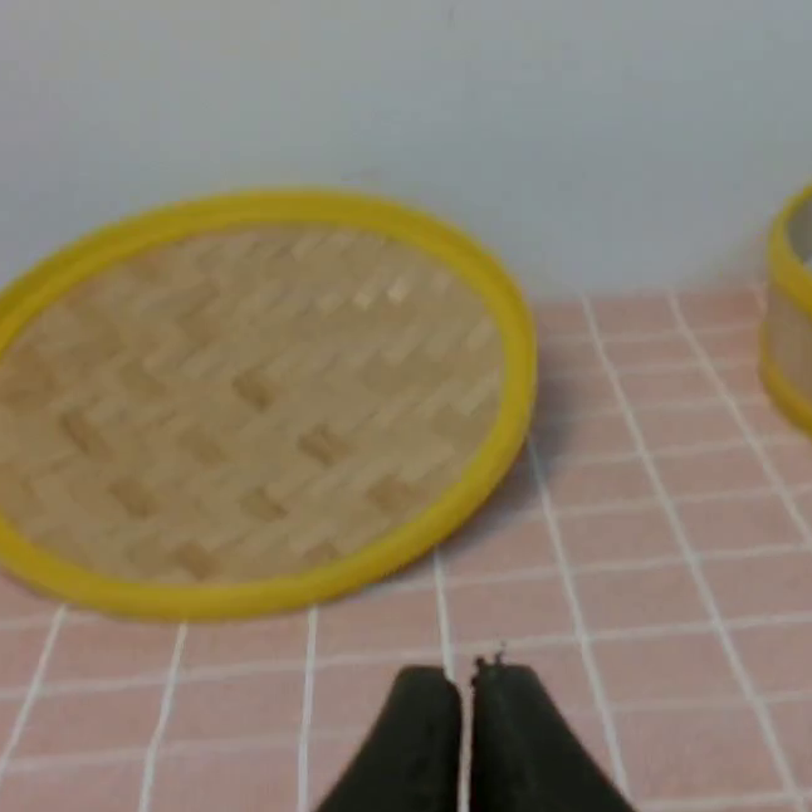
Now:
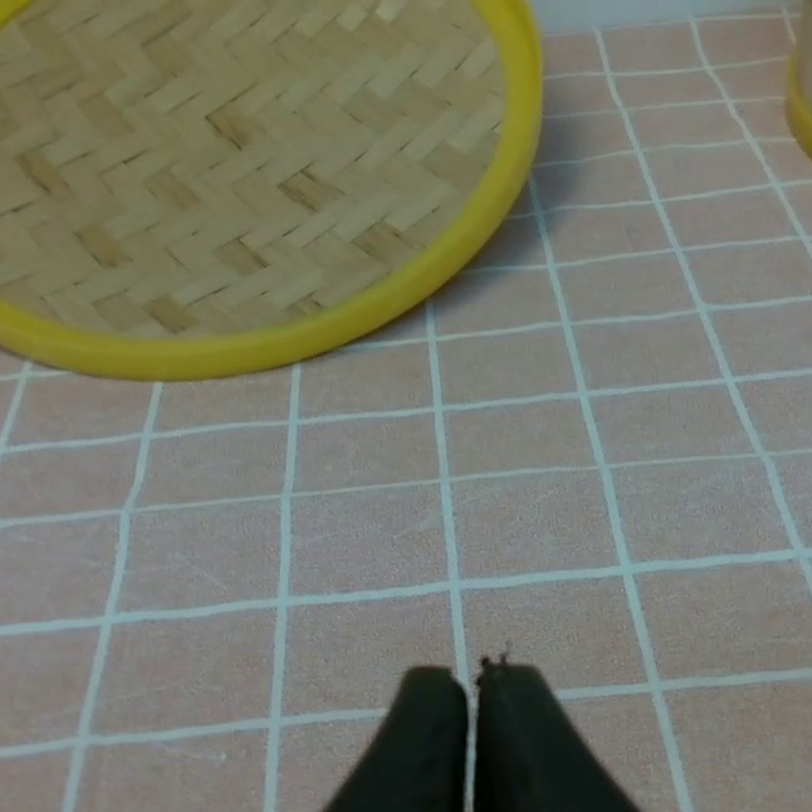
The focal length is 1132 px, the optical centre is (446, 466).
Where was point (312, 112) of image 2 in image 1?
[331, 376]
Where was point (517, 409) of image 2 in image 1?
[521, 651]
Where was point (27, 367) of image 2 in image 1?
[60, 610]
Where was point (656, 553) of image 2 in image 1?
[657, 794]
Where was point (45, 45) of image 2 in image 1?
[92, 317]
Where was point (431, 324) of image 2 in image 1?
[439, 570]
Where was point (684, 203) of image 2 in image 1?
[670, 456]
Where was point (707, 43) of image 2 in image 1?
[685, 313]
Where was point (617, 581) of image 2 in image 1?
out of view
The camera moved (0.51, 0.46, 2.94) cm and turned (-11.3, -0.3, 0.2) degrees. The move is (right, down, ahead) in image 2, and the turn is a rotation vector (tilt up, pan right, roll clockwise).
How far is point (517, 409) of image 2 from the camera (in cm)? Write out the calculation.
In image 1: (521, 651)
Lens distortion: small
Corrected for the turn = (521, 651) rotated by (11.3, 0.3, -0.2) degrees = (526, 426)
Shift in y = 426 - 409 = 17 px
Pixels from centre = 426 - 466 = -40 px
Depth = (focal length * move down - pixels from centre * move ahead) / shift = (1132 * 0.46 - (-40) * 2.94) / 17 = (520.72 - (-117.6)) / 17 = 638.32 / 17 = 37.5 cm
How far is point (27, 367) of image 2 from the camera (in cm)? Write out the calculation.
In image 1: (60, 610)
Lens distortion: small
Corrected for the turn = (60, 610) rotated by (11.3, 0.3, -0.2) degrees = (69, 387)
Shift in x = 69 - 27 = 42 px
Pixels from centre = 69 - 446 = -377 px
Depth = (focal length * move right - pixels from centre * move ahead) / shift = (1132 * 0.51 - (-377) * 2.94) / 42 = (577.32 - (-1108.38)) / 42 = 1685.7 / 42 = 40.1 cm
